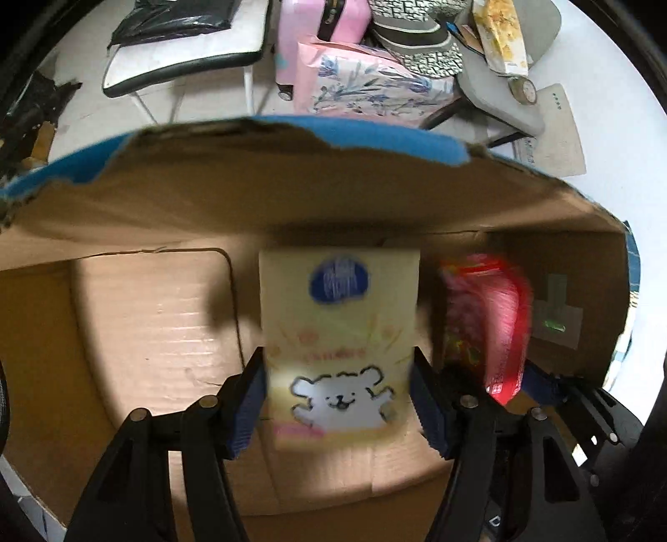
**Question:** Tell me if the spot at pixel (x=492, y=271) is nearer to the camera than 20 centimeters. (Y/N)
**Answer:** Y

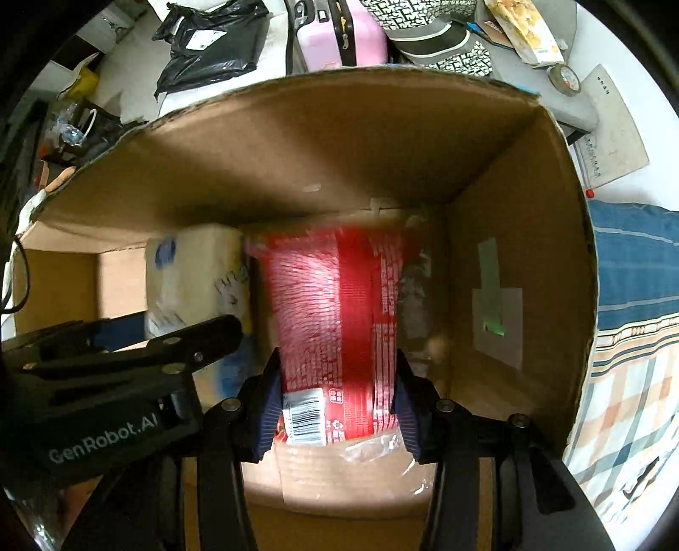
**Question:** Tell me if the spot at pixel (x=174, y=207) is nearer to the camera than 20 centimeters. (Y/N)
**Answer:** Y

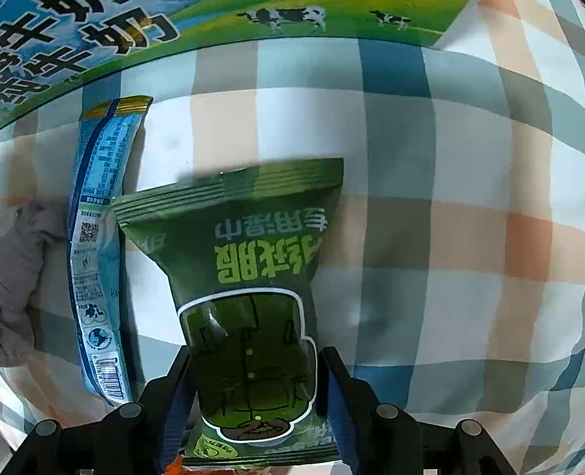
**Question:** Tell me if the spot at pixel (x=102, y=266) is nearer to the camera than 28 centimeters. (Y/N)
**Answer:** Y

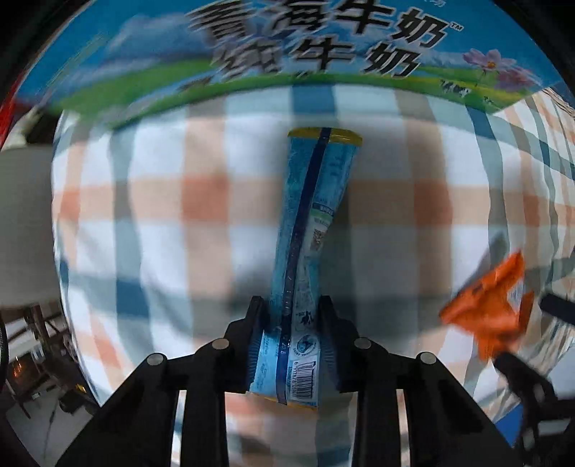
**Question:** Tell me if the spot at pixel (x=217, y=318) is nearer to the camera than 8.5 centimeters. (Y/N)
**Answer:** N

